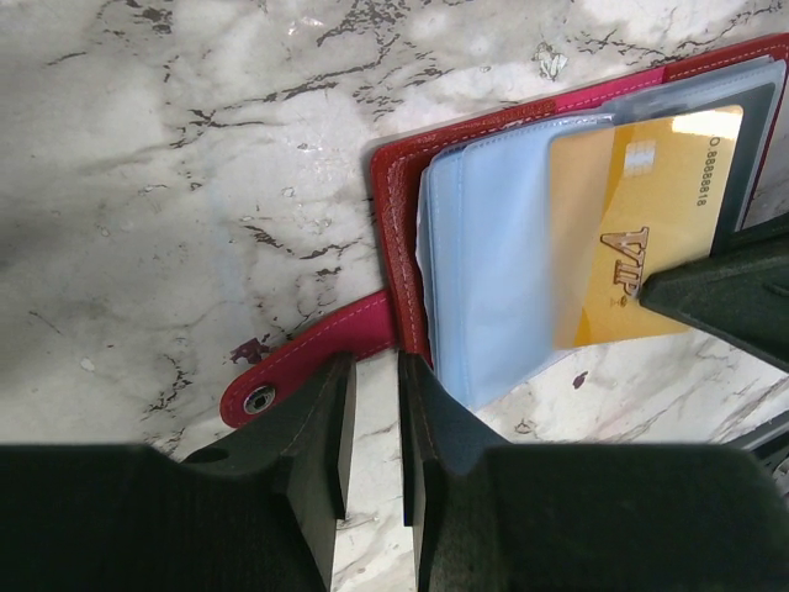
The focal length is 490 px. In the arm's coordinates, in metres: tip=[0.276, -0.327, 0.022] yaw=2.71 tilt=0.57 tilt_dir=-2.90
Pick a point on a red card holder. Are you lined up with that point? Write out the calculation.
Red card holder: pixel (385, 320)
Spot straight below the gripper: (368, 352)
Gap right in the image ≈ 0.006 m
Gap up in the image ≈ 0.011 m
Image right, in the arm's axes = (cos(yaw), sin(yaw)) = (cos(2.71), sin(2.71)) = (-0.908, 0.418)
Image up, in the arm's axes = (-sin(yaw), cos(yaw)) = (-0.418, -0.908)
Move = gap right × image right + gap up × image up = 0.006 × (-0.908, 0.418) + 0.011 × (-0.418, -0.908) = (-0.010, -0.007) m
New position = tip + move = (0.276, -0.327) + (-0.010, -0.007) = (0.266, -0.334) m
Distance to move = √((-0.010)² + (-0.007)²) = 0.012 m
Lined up (within 0.02 m)? 0.012 < 0.02, so yes
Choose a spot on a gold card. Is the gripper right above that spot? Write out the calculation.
Gold card: pixel (636, 188)
Spot straight below the gripper: (368, 352)
Gap right in the image ≈ 0.085 m
Gap up in the image ≈ 0.047 m
Image right, in the arm's axes = (cos(yaw), sin(yaw)) = (cos(2.71), sin(2.71)) = (-0.908, 0.418)
Image up, in the arm's axes = (-sin(yaw), cos(yaw)) = (-0.418, -0.908)
Move = gap right × image right + gap up × image up = 0.085 × (-0.908, 0.418) + 0.047 × (-0.418, -0.908) = (-0.097, -0.007) m
New position = tip + move = (0.276, -0.327) + (-0.097, -0.007) = (0.179, -0.334) m
Distance to move = √((-0.097)² + (-0.007)²) = 0.097 m
Lined up (within 0.02 m)? 0.097 ≥ 0.02, so no
